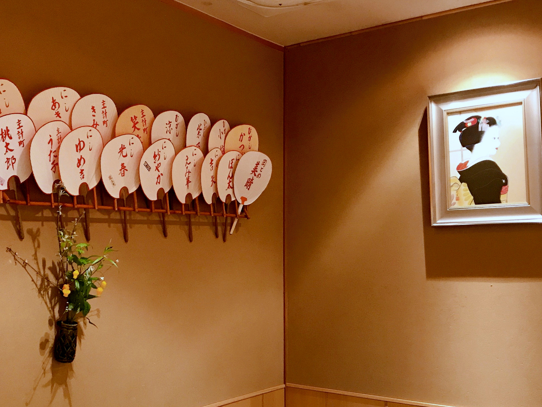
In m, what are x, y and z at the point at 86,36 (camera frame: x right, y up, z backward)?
(-0.74, 0.67, -2.12)

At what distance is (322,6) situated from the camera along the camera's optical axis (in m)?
2.57

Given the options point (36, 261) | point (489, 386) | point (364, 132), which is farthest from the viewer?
point (364, 132)

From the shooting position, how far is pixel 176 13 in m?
2.48

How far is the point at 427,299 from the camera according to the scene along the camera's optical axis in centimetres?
252

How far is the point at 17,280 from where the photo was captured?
185 centimetres

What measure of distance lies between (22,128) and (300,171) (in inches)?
60.1

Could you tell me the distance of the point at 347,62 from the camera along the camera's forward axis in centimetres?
285

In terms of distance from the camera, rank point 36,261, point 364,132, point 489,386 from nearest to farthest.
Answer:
1. point 36,261
2. point 489,386
3. point 364,132

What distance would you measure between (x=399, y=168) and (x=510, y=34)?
31.0 inches

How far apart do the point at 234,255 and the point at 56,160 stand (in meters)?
1.06

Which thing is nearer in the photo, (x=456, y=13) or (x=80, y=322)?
(x=80, y=322)

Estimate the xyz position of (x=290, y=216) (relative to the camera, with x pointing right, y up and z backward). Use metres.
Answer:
(0.11, -0.07, -2.96)

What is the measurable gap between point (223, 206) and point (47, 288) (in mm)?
940

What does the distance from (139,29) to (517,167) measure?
1.77 metres

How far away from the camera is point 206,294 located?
252cm

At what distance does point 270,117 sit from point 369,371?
4.71 ft

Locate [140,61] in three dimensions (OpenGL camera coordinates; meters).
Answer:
(-0.57, 0.62, -2.31)

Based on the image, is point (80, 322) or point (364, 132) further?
point (364, 132)

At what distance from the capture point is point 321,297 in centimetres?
282

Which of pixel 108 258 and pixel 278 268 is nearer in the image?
pixel 108 258

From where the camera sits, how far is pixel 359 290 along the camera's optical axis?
2.70m

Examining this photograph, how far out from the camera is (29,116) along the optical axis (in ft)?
6.09
